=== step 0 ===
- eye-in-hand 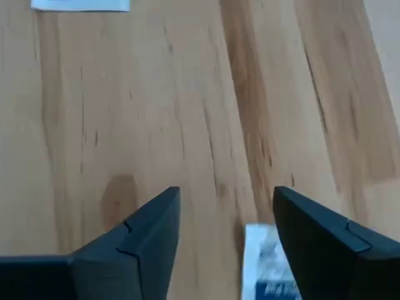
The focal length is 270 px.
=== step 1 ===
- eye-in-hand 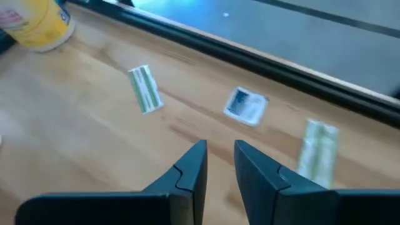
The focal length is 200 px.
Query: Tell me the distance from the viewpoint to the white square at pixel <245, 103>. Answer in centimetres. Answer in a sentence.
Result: The estimated depth of the white square at pixel <245, 103> from the camera is 29.6 centimeters.
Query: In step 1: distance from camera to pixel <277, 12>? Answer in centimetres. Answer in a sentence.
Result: The depth at pixel <277, 12> is 171.7 centimeters.
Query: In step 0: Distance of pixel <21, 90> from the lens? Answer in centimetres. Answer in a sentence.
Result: Pixel <21, 90> has a depth from the camera of 14.0 centimeters.
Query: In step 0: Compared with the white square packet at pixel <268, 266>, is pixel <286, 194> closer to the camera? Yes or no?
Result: Yes.
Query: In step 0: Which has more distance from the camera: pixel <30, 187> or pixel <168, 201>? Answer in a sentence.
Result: Looking at pixel <168, 201> and pixel <30, 187>, the one further back is pixel <30, 187>.
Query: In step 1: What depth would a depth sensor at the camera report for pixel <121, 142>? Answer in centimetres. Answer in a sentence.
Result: Seen from the camera, pixel <121, 142> lies at a depth of 29.0 centimeters.
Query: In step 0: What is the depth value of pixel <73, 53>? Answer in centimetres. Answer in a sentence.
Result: Relative to the camera, pixel <73, 53> sits at a depth of 14.5 centimeters.
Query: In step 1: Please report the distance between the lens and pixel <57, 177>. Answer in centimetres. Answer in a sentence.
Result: Relative to the camera, pixel <57, 177> sits at a depth of 27.7 centimeters.
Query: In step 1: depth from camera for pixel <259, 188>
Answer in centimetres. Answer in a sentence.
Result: Pixel <259, 188> has a depth from the camera of 7.0 centimeters.
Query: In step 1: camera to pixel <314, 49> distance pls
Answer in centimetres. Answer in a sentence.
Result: As far as I can tell, pixel <314, 49> is 150.9 centimeters from the camera.
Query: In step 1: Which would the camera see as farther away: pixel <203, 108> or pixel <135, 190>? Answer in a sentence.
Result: Given pixel <203, 108> and pixel <135, 190>, the farther one from the lens is pixel <203, 108>.
